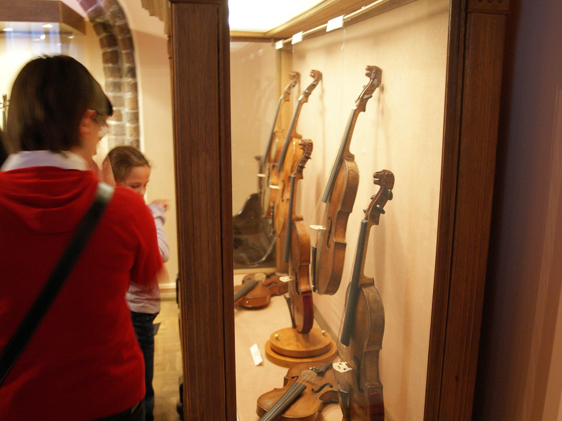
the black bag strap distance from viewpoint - 1.15 m
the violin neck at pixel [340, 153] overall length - 0.26 m
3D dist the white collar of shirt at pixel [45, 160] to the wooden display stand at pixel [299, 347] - 0.84 m
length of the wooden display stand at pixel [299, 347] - 0.19 m
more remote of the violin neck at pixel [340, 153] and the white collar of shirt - the violin neck
